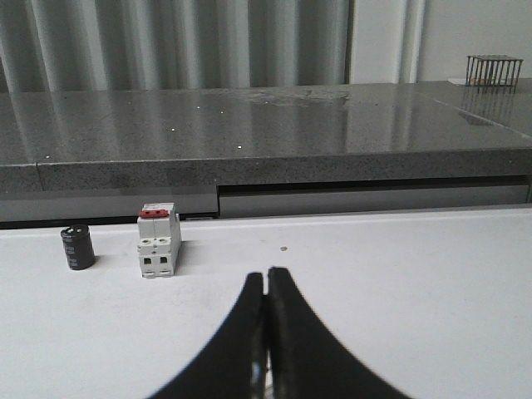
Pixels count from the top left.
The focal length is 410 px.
Let me check the distance from the white red-topped switch block @ (158, 222) to the black cylinder @ (76, 241). Approximately 9.8 cm
How much length does the black cylinder @ (76, 241) have? Approximately 5.2 cm
What's the camera depth reading for the white red-topped switch block @ (158, 222)? Approximately 45.2 cm
